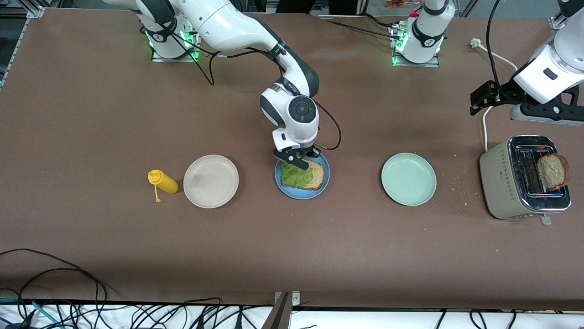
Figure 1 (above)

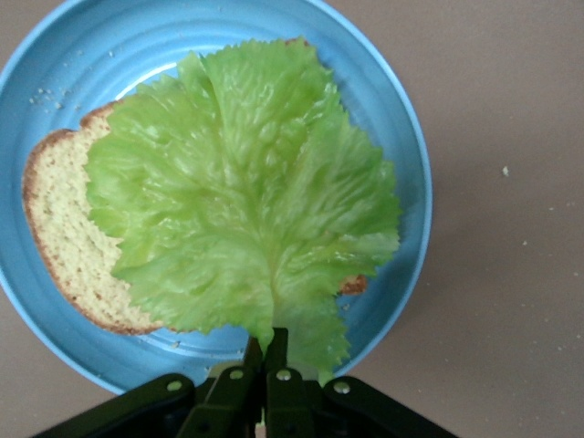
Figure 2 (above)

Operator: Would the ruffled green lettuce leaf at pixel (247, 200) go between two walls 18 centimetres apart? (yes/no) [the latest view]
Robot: Yes.
